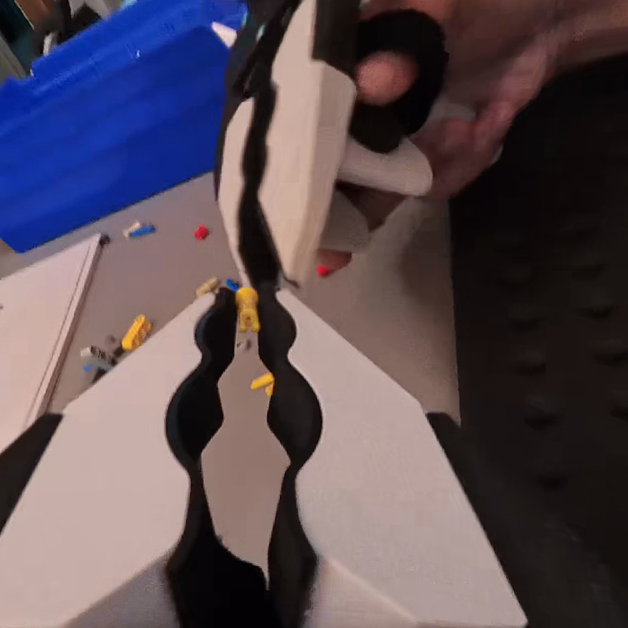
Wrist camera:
**Question:** Find the depth of the blue bin @ (97, 124). Use meters. Digits only.
**Answer:** 0.438

**Question:** From where this photo was taken, how far away is the grey table @ (371, 309)? Use meters. Digits only.
**Answer:** 0.287

**Question:** How far does the camera sit from point (231, 464)? Use meters. Digits only.
**Answer:** 0.249

